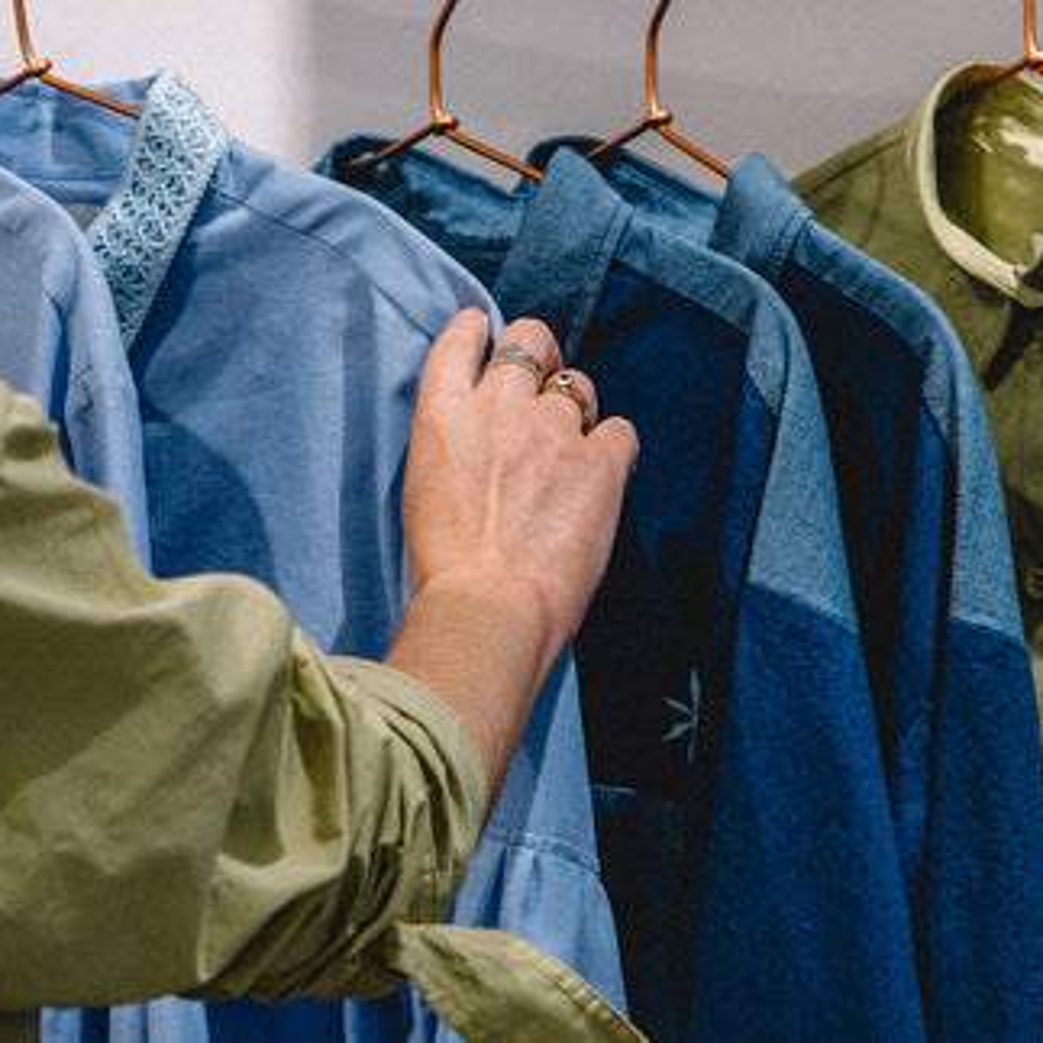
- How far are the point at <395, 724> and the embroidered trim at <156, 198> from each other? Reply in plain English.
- I get 0.306 m.
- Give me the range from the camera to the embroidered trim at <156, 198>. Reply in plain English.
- Somewhere near 1.069 m.
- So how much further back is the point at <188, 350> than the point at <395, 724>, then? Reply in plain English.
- 0.213 m.
